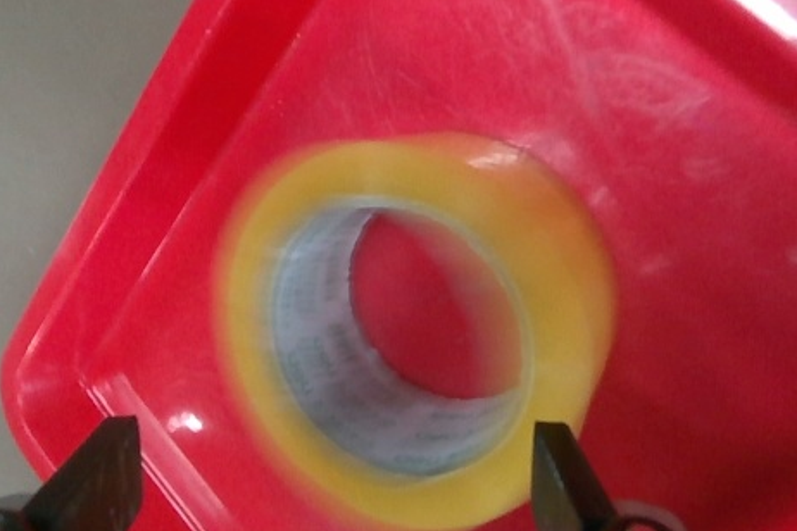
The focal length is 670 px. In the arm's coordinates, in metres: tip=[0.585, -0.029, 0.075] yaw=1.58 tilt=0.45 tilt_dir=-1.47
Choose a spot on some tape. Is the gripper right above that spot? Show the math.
Tape: pixel (414, 459)
Spot straight below the gripper: (446, 335)
Gap right in the picture: about 0.005 m (as if seen from straight overhead; perspective puts the point's pixel left of the landing spot)
Gap up in the picture: about -0.023 m
Picture right, in the arm's axes = (cos(yaw), sin(yaw)) = (cos(1.58), sin(1.58)) = (-0.009, 1.000)
Picture up, in the arm's axes = (-sin(yaw), cos(yaw)) = (-1.000, -0.009)
Move = gap right * picture right + gap up * picture up = 0.005 * (-0.009, 1.000) + (-0.023) * (-1.000, -0.009) = (0.023, 0.005) m
Goal = tip + move = (0.585, -0.029) + (0.023, 0.005) = (0.608, -0.024) m
Length of the move = sqrt(0.023^2 + 0.005^2) = 0.024 m
Lined up (within 0.02 m)? 0.024 >= 0.02, so no
